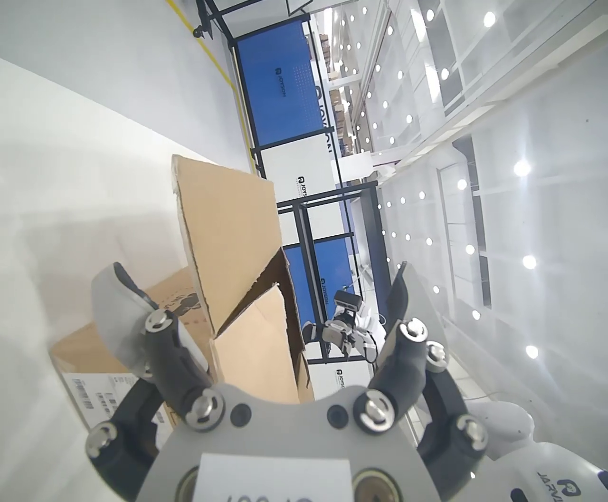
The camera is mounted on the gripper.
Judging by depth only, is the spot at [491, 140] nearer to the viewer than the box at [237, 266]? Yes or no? no
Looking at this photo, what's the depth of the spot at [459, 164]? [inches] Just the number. 172.0
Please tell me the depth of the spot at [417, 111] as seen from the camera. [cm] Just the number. 441.5
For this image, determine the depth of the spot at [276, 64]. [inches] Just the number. 114.2
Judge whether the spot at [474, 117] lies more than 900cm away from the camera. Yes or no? no
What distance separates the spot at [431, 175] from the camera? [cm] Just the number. 503.8
